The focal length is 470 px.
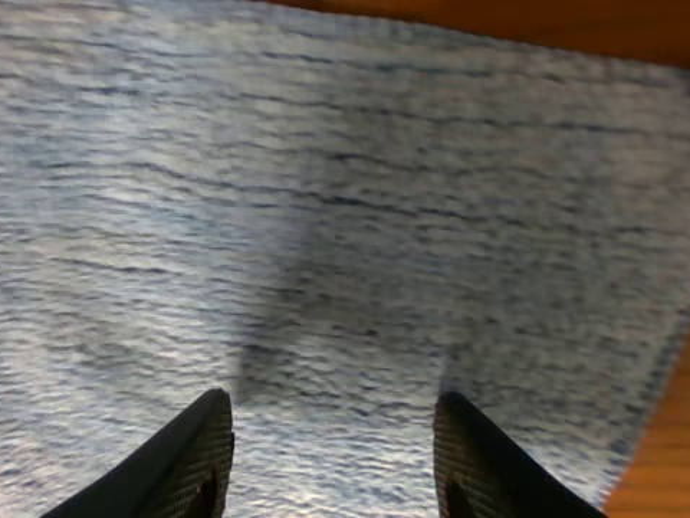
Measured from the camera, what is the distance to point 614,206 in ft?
0.278

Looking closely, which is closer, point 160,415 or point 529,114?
point 529,114

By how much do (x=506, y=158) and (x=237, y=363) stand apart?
70 mm

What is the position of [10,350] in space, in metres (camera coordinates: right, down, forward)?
(-0.081, 0.022, 0.110)

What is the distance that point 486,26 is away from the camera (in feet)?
0.259

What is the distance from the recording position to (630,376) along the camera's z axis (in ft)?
0.307

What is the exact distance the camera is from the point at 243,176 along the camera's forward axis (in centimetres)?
9.1

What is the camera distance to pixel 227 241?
0.313 feet

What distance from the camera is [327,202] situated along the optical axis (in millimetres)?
90

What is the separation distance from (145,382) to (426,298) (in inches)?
2.66

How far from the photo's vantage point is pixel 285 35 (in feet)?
0.272

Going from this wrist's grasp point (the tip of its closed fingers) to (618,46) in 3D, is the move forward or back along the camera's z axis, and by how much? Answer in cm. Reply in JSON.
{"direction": "back", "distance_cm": 1.7}

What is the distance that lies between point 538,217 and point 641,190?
18 mm

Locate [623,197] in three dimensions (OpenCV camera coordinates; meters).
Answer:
(0.049, -0.011, 0.084)

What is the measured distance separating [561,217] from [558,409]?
0.133 ft

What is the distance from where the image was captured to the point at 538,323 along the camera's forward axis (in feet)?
0.304

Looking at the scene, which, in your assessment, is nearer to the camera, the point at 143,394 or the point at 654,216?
the point at 654,216

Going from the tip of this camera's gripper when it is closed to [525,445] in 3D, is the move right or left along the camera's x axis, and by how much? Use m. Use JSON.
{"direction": "right", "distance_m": 0.042}

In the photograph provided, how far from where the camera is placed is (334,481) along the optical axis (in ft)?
0.358

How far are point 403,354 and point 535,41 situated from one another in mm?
63

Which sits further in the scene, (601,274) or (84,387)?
(84,387)

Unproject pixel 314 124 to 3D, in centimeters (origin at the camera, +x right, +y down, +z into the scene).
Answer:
(-0.6, -2.5, 8.6)

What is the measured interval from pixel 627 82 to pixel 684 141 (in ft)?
0.047

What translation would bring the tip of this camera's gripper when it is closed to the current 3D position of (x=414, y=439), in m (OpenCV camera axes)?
(0.018, 0.005, 0.009)

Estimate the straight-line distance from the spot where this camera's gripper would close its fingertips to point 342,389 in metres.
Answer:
0.010
